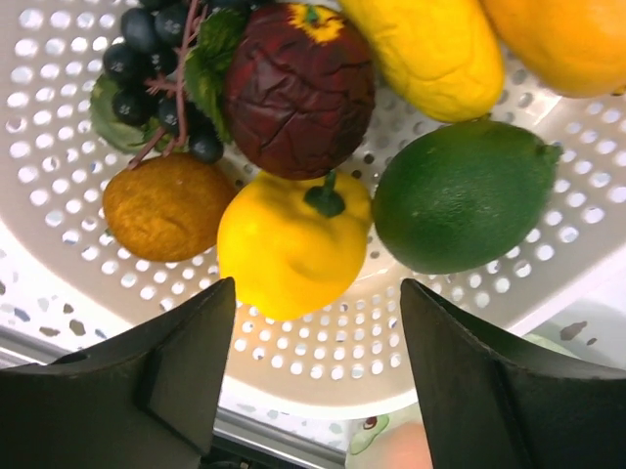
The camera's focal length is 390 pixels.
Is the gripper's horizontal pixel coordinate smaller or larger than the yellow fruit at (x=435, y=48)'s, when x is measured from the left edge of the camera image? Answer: smaller
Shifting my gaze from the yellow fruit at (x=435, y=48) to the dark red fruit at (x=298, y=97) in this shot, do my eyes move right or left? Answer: left
